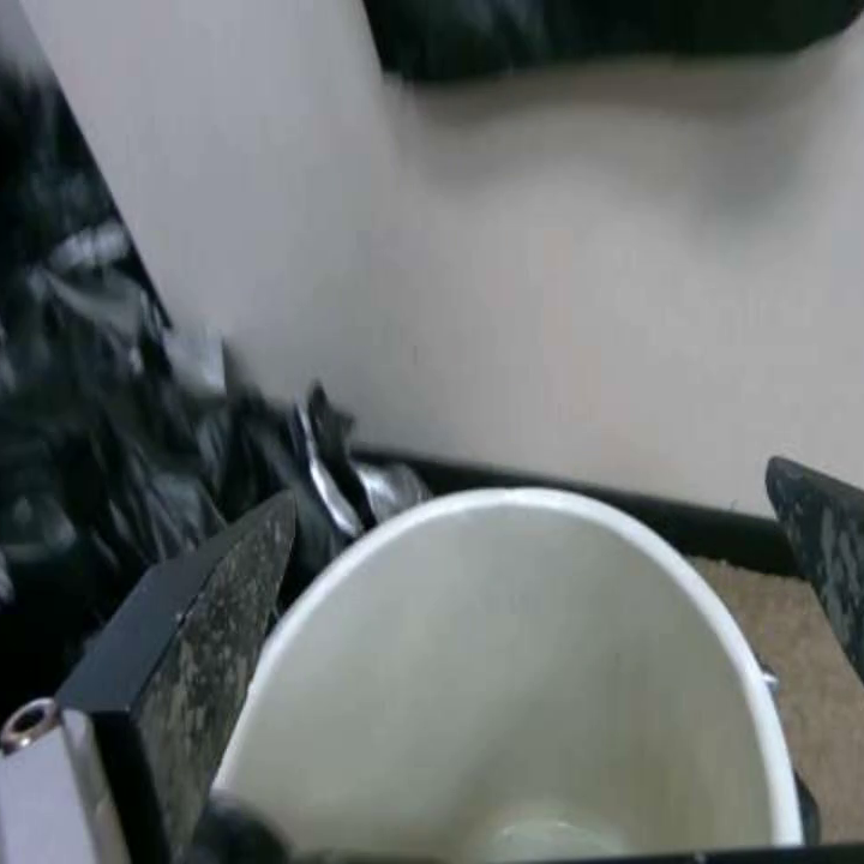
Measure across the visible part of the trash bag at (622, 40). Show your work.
Real size ~ 27.7 cm
Opposite edges: (375, 40), (816, 40)
Size in the image = 816 - 375 = 441 px
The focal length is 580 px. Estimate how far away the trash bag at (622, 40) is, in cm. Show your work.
Distance = focal length * real size / size in the image = 580 * 27.7 / 441 = 36.4 cm
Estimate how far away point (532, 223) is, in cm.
48.3
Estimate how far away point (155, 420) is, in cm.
54.4
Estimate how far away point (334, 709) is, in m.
0.33
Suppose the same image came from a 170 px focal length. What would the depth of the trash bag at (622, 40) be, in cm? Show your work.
Distance = focal length * real size / size in the image = 170 * 27.7 / 441 = 10.7 cm
